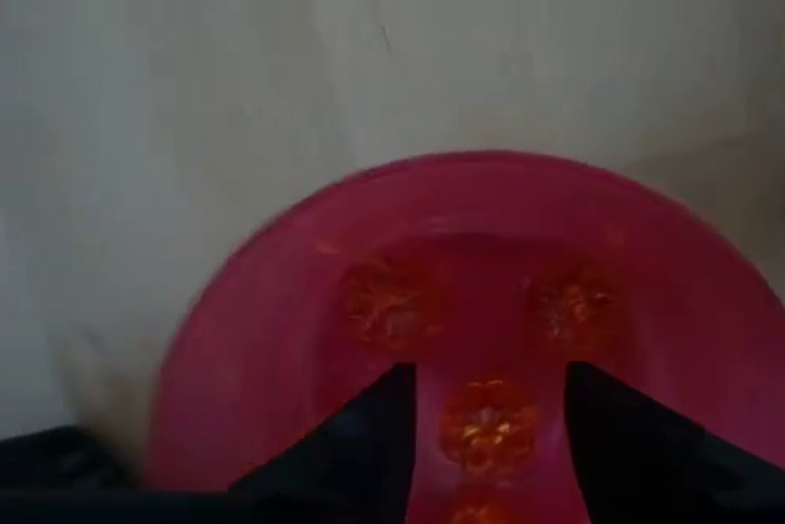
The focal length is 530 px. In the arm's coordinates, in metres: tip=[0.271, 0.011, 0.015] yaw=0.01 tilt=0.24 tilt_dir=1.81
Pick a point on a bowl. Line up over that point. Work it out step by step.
Bowl: at (474, 423)
Going straight down, the gripper lands at: (480, 357)
Gap right in the image ≈ -0.001 m
Gap up in the image ≈ -0.017 m
Image right, in the arm's axes = (cos(yaw), sin(yaw)) = (cos(0.01), sin(0.01)) = (1.000, 0.010)
Image up, in the arm's axes = (-sin(yaw), cos(yaw)) = (-0.010, 1.000)
Move = gap right × image right + gap up × image up = -0.001 × (1.000, 0.010) + (-0.017) × (-0.010, 1.000) = (-0.001, -0.017) m
Target = tip + move = (0.271, 0.011) + (-0.001, -0.017) = (0.270, -0.006) m
Length of the move = √((-0.001)² + (-0.017)²) = 0.017 m
Lined up already (within 0.02 m)? 0.017 < 0.02, so yes
